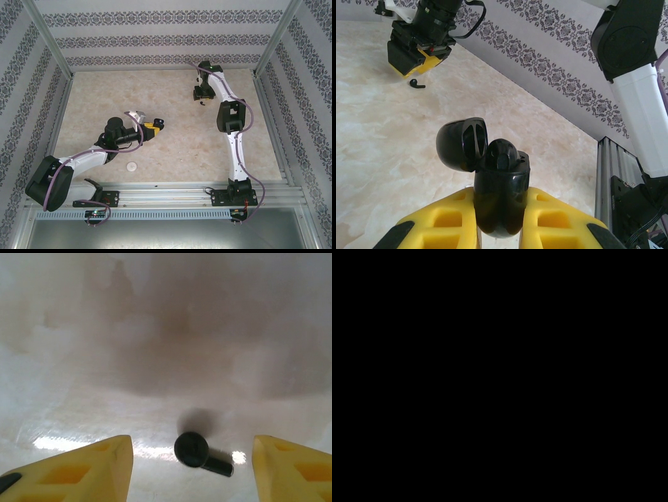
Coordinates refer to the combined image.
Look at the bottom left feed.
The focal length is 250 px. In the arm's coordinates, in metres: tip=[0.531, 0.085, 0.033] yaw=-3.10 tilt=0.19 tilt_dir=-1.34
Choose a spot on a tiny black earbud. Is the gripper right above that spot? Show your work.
Tiny black earbud: pixel (192, 449)
Spot straight below the gripper: (193, 420)
Offset right in the picture: about 0.000 m
Offset up in the picture: about -0.008 m
Picture right, in the arm's axes = (cos(yaw), sin(yaw)) = (cos(-3.10), sin(-3.10)) = (-0.999, -0.042)
Picture up, in the arm's axes = (-sin(yaw), cos(yaw)) = (0.042, -0.999)
Move = offset right * picture right + offset up * picture up = 0.000 * (-0.999, -0.042) + (-0.008) * (0.042, -0.999) = (0.000, 0.008) m
New position = tip + move = (0.531, 0.085) + (0.000, 0.008) = (0.531, 0.093) m
Length of the move = sqrt(0.000^2 + 0.008^2) = 0.008 m
Lined up (within 0.02 m)? 0.008 < 0.02, so yes
